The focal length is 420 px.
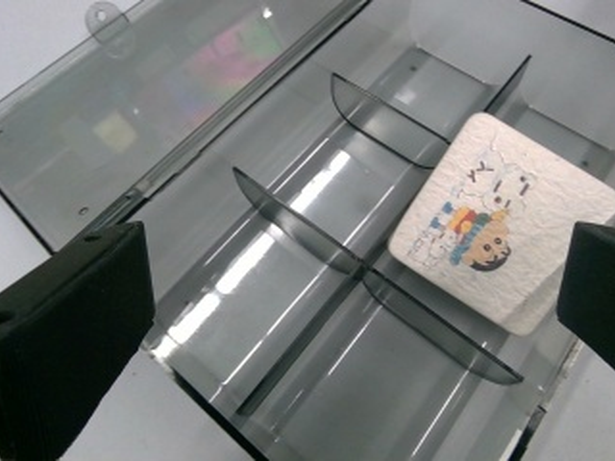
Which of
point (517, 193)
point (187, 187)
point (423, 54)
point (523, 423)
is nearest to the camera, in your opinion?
point (523, 423)

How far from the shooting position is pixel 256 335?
0.154 metres

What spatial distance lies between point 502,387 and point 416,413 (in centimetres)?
3.2

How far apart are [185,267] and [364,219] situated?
0.074 meters

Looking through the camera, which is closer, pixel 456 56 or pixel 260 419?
pixel 260 419

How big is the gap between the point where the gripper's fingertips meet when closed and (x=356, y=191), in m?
0.068

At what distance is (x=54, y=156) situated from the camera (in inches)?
7.56

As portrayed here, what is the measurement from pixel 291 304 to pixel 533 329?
8.6 cm

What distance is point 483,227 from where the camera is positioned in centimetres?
13.6

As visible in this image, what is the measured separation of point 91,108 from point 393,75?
0.479 feet

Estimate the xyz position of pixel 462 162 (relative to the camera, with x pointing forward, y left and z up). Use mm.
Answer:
(137, -52, 23)

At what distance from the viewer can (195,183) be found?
18.2cm

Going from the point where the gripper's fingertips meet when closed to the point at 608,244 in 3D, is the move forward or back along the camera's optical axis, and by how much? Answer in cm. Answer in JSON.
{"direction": "back", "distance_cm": 3.7}

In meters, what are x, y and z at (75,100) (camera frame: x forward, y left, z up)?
(0.205, 0.112, 0.063)

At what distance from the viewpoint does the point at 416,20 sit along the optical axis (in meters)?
0.196

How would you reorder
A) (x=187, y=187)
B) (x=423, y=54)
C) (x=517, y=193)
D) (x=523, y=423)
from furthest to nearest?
(x=423, y=54), (x=187, y=187), (x=517, y=193), (x=523, y=423)

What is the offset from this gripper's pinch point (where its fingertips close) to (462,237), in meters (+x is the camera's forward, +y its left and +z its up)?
(0.027, -0.037, 0.000)

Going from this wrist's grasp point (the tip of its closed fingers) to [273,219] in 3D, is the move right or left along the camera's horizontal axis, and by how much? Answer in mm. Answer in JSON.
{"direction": "left", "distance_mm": 28}

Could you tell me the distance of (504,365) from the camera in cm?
12.2

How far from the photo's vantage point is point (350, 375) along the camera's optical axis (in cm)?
14.6

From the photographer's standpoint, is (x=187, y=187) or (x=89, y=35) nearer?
(x=187, y=187)

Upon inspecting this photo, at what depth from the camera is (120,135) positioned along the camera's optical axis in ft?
0.640

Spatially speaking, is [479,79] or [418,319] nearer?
[418,319]

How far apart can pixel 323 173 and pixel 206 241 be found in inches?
2.23

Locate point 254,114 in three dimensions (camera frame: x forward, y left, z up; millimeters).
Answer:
(196, 25, 54)

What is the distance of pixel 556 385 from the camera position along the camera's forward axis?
10.0 cm

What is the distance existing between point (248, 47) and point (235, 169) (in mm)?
94
